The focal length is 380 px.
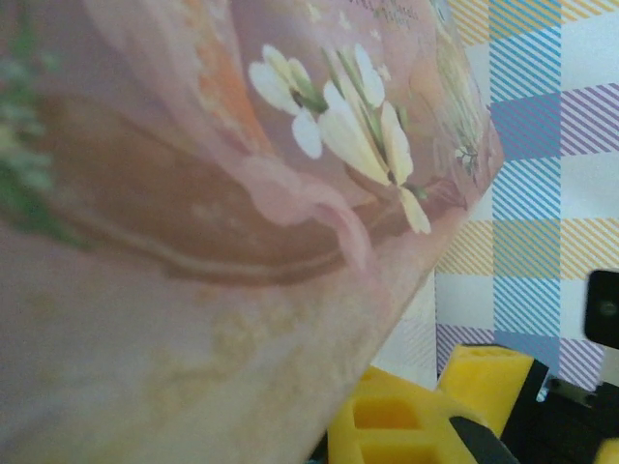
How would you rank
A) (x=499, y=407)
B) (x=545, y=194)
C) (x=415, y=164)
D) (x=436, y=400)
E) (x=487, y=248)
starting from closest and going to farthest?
(x=436, y=400)
(x=415, y=164)
(x=499, y=407)
(x=545, y=194)
(x=487, y=248)

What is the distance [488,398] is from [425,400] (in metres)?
0.160

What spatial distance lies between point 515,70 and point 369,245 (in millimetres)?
609

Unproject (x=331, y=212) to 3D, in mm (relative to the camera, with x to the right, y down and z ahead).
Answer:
(5, -4, 67)

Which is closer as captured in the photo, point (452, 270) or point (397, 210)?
point (397, 210)

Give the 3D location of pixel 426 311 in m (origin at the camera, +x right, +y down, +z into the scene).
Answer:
(0.173, 0.111, 0.536)

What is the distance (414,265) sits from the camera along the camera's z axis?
0.081 meters

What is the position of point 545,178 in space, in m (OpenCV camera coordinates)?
(0.348, -0.079, 0.544)

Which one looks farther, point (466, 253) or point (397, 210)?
point (466, 253)

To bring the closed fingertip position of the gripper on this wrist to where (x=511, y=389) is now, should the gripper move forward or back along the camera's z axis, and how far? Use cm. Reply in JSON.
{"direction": "forward", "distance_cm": 11.2}

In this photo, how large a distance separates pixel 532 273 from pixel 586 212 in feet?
0.365

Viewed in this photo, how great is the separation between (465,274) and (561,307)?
0.139 m

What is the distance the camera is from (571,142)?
1.714 feet

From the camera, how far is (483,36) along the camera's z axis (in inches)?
22.21

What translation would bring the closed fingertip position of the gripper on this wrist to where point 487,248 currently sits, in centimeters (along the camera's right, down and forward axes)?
(28.9, -1.1, 50.3)

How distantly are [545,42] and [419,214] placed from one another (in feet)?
1.959

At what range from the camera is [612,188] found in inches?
19.85

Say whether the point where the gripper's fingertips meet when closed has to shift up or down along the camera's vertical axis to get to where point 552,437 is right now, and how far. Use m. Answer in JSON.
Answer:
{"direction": "down", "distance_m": 0.074}

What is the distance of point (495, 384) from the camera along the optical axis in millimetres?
199

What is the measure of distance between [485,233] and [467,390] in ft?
1.510

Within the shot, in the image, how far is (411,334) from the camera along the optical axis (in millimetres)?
480

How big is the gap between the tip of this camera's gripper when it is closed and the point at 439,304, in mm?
606

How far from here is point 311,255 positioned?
61 mm

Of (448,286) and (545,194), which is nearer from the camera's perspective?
(545,194)

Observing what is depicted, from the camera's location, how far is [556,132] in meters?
0.530

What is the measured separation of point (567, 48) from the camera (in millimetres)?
513

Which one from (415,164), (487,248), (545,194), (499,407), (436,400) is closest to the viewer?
(436,400)
